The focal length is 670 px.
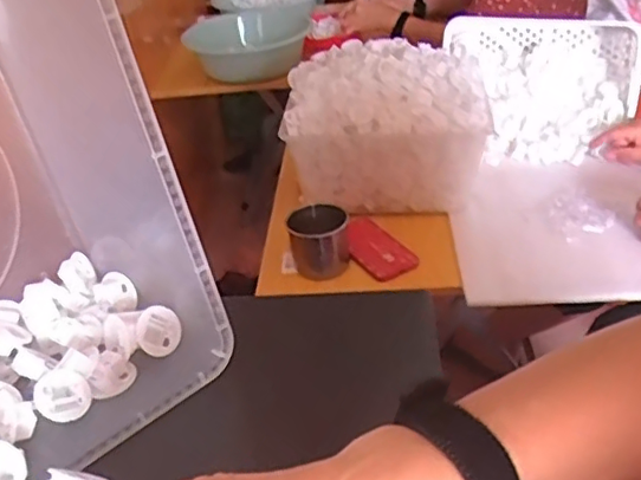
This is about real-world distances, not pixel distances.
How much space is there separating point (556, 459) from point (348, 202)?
77.1 cm

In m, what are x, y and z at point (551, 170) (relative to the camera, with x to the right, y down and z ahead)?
(0.366, -0.110, 1.061)

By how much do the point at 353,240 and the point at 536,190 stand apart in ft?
0.977

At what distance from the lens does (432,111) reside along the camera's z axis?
905mm

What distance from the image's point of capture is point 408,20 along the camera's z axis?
5.039 feet

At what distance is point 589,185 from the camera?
3.367 ft

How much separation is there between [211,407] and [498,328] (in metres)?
0.943

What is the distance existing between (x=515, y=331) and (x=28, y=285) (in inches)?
39.87

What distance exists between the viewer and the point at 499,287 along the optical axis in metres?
0.841

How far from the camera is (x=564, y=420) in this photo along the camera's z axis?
245mm

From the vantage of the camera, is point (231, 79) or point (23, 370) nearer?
point (23, 370)

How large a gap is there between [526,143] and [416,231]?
29.9 cm

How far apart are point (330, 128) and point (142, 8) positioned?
1.245m

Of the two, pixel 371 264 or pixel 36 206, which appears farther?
pixel 371 264

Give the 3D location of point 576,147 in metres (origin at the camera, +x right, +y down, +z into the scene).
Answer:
(0.411, -0.149, 1.075)

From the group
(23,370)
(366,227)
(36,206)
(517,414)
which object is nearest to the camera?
(517,414)

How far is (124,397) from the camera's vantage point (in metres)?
0.421

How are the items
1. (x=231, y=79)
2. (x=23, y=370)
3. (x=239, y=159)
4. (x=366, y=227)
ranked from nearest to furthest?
(x=23, y=370)
(x=366, y=227)
(x=231, y=79)
(x=239, y=159)

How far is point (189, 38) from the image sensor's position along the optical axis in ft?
5.063

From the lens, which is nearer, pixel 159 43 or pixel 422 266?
pixel 422 266

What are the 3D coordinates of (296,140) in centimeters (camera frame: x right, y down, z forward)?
(-3.4, -14.1, 94.7)

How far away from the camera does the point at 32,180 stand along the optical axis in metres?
0.476

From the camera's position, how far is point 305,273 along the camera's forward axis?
921 mm
